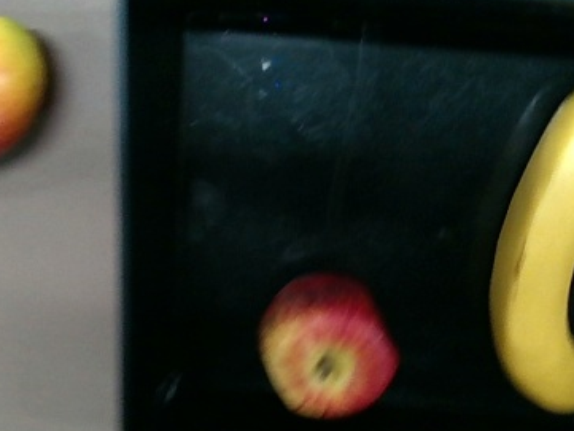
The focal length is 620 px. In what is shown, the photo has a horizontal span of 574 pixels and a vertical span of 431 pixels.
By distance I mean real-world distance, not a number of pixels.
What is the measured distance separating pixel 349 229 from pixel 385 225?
0.020m

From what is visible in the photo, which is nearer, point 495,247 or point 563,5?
point 563,5

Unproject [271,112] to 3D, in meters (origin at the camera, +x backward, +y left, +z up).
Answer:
(-0.338, 0.009, 0.055)

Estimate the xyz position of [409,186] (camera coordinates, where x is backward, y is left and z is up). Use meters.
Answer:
(-0.351, -0.066, 0.015)

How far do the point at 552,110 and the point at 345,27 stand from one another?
0.117 metres

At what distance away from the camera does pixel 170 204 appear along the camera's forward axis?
33.5cm

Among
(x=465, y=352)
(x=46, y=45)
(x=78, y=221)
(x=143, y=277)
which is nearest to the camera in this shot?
(x=143, y=277)

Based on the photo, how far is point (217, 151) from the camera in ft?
1.126

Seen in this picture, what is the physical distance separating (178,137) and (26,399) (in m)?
0.206

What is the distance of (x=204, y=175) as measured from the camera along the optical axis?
346 mm

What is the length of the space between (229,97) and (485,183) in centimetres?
14.7

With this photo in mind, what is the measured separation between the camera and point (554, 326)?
33.9 cm

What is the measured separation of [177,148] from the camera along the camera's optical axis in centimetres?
33.6

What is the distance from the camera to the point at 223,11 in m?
0.316

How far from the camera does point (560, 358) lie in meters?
0.347

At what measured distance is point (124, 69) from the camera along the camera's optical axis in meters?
0.236

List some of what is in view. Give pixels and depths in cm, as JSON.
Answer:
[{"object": "apple", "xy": [328, 344], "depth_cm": 30.5}, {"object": "banana", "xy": [555, 263], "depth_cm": 32.8}, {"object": "box", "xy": [349, 128], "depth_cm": 34.1}]

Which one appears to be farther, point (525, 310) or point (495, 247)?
point (495, 247)
